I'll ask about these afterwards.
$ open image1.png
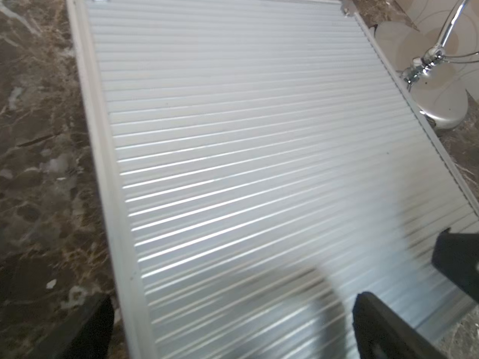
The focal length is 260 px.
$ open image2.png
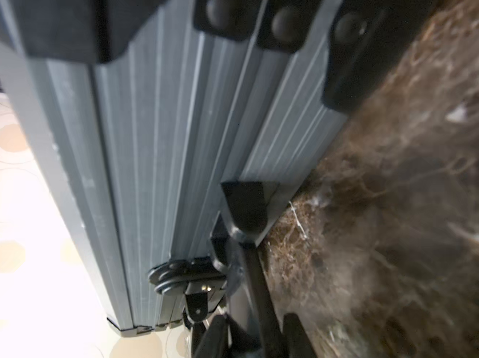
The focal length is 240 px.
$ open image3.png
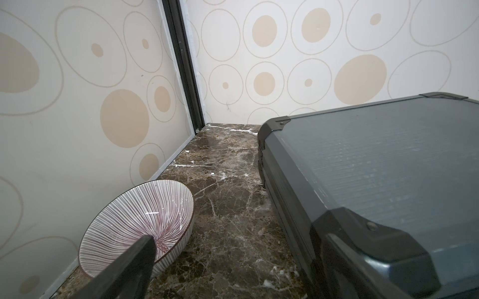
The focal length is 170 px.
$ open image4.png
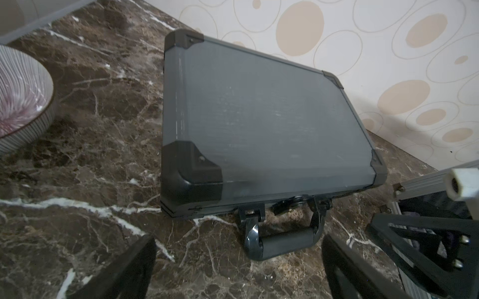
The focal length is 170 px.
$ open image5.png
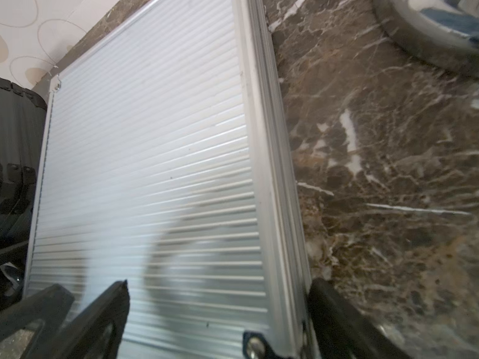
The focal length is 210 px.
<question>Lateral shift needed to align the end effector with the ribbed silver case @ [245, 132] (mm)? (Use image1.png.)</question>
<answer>Right 6 mm</answer>
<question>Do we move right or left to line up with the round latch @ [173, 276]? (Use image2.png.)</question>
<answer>Left</answer>
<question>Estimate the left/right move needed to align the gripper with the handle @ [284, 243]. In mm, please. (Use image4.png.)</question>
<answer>Right 63 mm</answer>
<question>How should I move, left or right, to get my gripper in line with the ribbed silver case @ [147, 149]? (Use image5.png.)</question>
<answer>Left</answer>
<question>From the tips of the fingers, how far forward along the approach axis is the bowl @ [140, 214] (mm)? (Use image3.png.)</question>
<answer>103 mm</answer>
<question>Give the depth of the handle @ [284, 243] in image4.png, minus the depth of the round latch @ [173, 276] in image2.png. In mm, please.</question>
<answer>100 mm</answer>
